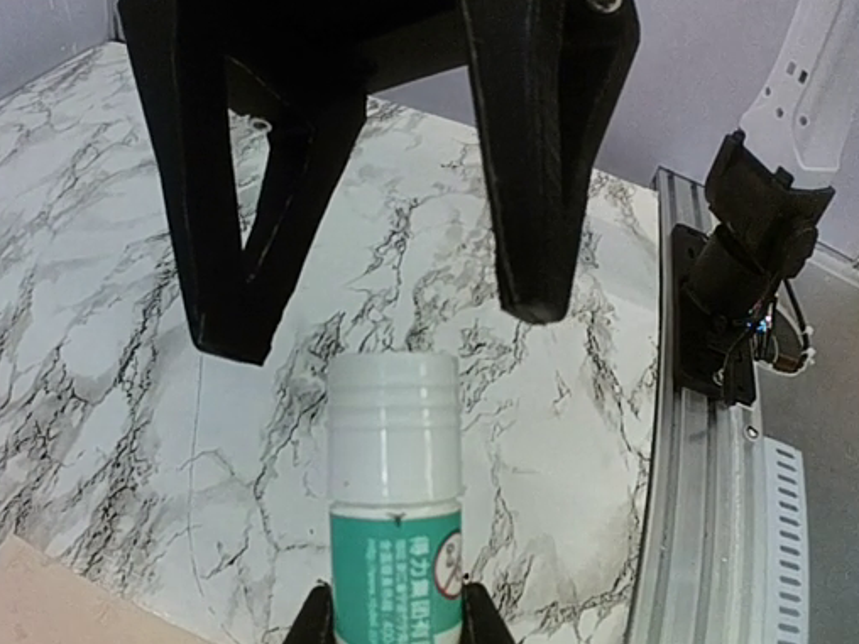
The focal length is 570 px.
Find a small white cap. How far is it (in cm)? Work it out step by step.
Position in the image: (393, 403)
Opposite edges: (394, 354), (394, 504)
Size in the image = 504 − 354 = 150 px
True size ≈ 2.0 cm
Distance from the camera = focal length × true size / size in the image = 570 × 2.0 / 150 = 7.6 cm
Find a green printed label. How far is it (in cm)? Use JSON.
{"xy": [396, 572], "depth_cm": 7.0}
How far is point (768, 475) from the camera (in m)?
0.318
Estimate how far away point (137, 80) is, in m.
0.096
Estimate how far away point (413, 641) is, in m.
0.068
